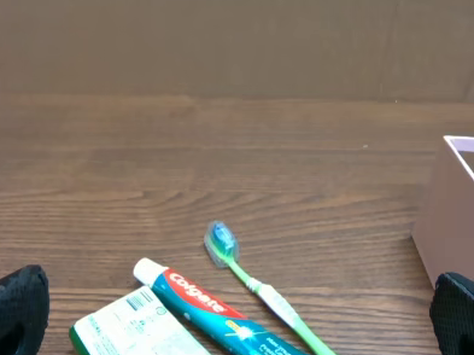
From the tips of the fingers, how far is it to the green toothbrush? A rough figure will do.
roughly 23 cm
